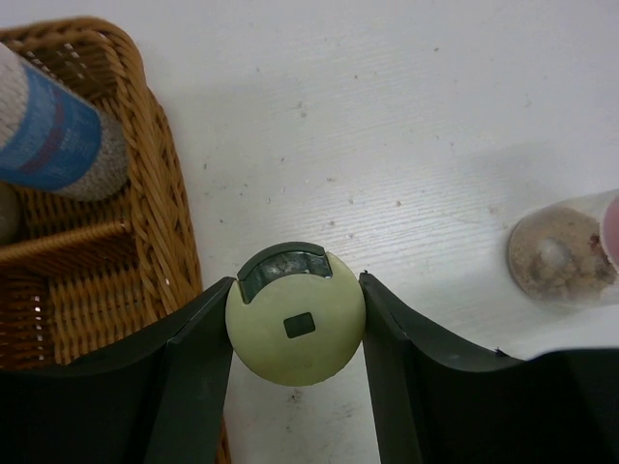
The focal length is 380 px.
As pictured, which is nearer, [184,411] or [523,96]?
[184,411]

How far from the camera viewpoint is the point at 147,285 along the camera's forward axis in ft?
0.599

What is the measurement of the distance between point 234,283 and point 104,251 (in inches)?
5.05

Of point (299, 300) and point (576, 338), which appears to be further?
point (576, 338)

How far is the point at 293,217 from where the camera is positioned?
24.9 cm

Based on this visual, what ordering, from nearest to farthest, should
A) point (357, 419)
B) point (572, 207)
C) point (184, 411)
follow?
point (184, 411), point (572, 207), point (357, 419)

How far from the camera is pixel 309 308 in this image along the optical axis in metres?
0.115

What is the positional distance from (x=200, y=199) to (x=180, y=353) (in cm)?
18.5

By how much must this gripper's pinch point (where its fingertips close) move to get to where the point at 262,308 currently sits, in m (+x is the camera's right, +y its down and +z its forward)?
(-0.010, 0.003, -0.033)

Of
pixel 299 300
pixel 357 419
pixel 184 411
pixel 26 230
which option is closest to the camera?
pixel 184 411

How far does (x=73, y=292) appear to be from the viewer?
0.238m

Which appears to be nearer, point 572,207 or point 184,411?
point 184,411

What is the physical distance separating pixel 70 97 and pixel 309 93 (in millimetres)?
145

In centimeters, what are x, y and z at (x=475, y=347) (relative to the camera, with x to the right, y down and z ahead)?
(3.4, 2.3, 7.8)

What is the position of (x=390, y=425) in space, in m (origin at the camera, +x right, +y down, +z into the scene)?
(0.019, 0.045, 0.090)

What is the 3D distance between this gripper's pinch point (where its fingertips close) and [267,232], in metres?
0.104

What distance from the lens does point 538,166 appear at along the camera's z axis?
250 millimetres

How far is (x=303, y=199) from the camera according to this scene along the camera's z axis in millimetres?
251

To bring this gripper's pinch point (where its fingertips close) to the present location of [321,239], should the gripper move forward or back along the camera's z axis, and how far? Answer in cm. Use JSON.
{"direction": "forward", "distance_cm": 9.7}

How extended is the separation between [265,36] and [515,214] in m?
0.214

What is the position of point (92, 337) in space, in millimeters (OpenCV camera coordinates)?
(-135, 63, 232)

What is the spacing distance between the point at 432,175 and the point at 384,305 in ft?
0.550

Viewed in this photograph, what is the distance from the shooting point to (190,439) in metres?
0.087

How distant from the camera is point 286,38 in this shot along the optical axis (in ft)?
0.900

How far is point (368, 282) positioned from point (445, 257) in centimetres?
12.7

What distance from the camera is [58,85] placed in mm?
186

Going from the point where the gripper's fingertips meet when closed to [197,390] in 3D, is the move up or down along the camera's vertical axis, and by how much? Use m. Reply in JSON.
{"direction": "down", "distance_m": 0.019}
